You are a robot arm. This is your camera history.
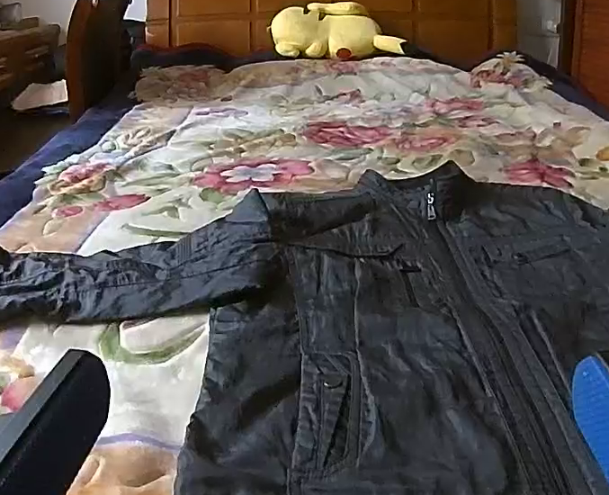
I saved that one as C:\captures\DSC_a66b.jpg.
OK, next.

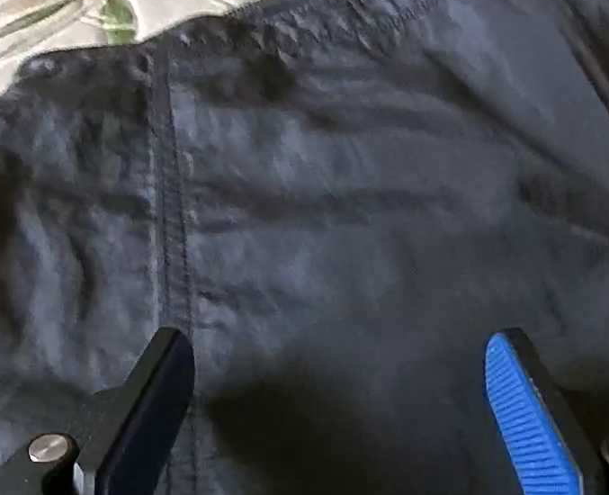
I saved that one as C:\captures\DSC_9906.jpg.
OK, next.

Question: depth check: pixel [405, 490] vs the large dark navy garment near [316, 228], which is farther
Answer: The large dark navy garment near [316, 228]

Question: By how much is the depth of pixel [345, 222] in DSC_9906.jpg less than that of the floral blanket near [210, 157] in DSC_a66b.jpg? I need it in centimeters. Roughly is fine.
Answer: 89 cm

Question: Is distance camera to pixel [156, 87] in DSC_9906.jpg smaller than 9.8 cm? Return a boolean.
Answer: False

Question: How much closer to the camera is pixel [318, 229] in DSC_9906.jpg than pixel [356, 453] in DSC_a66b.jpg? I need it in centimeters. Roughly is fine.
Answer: 18 cm

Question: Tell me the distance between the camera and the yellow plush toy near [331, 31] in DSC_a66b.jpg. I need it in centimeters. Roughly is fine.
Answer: 180 cm

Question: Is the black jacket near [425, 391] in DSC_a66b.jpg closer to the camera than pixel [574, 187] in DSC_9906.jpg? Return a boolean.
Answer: False

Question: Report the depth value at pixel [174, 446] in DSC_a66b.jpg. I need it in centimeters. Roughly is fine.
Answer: 38 cm

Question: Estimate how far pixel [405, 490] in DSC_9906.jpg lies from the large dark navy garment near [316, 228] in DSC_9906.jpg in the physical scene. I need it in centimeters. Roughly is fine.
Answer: 8 cm

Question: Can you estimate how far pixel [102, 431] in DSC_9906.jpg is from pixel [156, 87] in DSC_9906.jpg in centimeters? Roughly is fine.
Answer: 19 cm

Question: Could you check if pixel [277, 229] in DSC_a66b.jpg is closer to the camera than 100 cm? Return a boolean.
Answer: True

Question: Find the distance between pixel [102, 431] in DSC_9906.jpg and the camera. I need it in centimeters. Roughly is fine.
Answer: 8 cm

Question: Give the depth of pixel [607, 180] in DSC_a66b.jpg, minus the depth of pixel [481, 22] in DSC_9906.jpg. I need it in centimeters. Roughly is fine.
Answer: 61 cm

